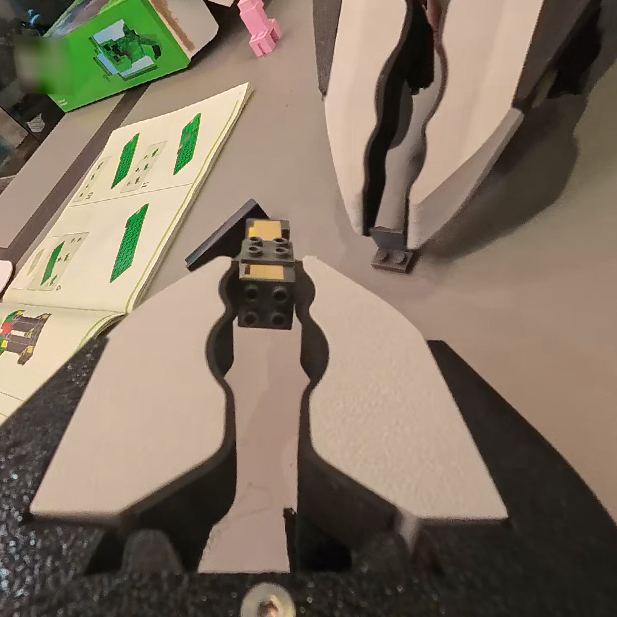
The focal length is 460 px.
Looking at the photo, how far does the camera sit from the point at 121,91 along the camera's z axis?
0.494m

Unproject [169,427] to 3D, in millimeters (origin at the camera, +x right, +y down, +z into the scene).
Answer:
(-23, 20, 74)

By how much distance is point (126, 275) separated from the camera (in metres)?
0.280

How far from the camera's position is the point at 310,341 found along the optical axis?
101mm

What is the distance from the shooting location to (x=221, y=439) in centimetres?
7.3

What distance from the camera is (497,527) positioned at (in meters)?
0.066

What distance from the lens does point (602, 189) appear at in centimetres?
16.8

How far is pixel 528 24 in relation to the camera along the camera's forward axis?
13.6cm

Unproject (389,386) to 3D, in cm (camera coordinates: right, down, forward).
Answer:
(1.4, 1.4, 8.7)

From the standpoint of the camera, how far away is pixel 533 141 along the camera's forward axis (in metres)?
0.193

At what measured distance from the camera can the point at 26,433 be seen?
2.76 inches

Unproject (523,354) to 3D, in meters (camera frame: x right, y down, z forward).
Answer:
(0.066, 0.014, 0.150)

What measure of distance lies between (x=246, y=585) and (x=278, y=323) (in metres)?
0.085

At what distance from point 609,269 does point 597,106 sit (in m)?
0.077
